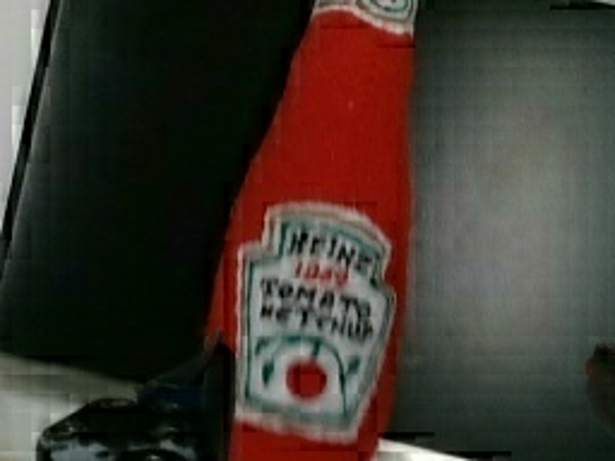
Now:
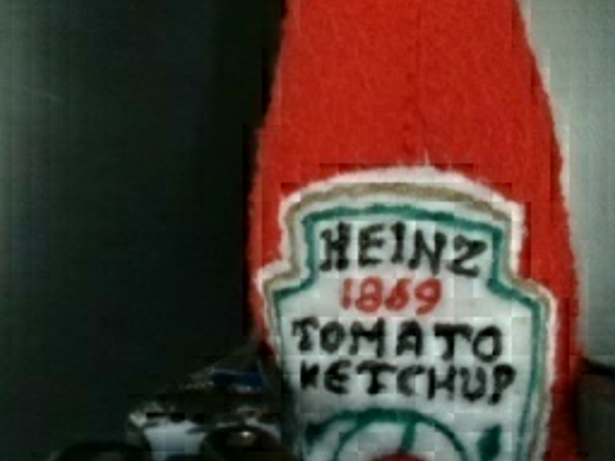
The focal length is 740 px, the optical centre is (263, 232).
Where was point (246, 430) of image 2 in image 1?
on the gripper
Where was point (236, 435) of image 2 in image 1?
on the gripper
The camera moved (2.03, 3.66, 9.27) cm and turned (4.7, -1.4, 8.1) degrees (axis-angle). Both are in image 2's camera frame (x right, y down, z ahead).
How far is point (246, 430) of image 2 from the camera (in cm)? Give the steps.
Match in image 1: it moves with the camera, so can't triangulate
Depth ≈ 11.0 cm
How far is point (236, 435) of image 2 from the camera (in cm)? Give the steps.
Match in image 1: it moves with the camera, so can't triangulate
Depth ≈ 11.0 cm
